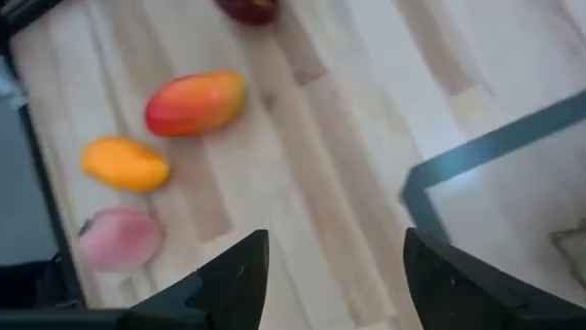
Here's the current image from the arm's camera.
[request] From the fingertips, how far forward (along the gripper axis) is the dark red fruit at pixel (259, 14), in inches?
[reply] about 12.0 inches
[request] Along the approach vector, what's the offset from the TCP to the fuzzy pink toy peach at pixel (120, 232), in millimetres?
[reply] about 219 millimetres
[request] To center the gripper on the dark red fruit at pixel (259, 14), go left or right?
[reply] left
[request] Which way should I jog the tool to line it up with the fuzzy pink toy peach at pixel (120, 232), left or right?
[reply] left
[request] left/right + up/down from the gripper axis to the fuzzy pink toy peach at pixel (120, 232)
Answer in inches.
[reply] 8.1 inches to the left / 4.6 inches down
